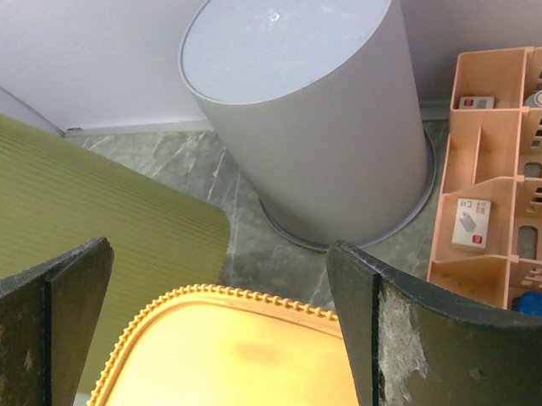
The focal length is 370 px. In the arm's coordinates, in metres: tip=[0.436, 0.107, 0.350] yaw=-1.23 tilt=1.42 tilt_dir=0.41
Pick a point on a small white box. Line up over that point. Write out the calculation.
Small white box: pixel (471, 222)
Where the gripper would land: (357, 357)
Offset right in the picture ≈ 0.145 m
Offset up in the picture ≈ 0.118 m
Picture right, in the arm's axes = (cos(yaw), sin(yaw)) = (cos(-1.23), sin(-1.23)) = (0.334, -0.942)
Picture up, in the arm's axes = (-sin(yaw), cos(yaw)) = (0.942, 0.334)
Move = offset right * picture right + offset up * picture up = 0.145 * (0.334, -0.942) + 0.118 * (0.942, 0.334) = (0.160, -0.097) m
New position = tip + move = (0.436, 0.107) + (0.160, -0.097) = (0.596, 0.010) m
Distance to move = sqrt(0.160^2 + (-0.097)^2) = 0.187 m
Lined up before moving (within 0.02 m)? 0.187 >= 0.02, so no
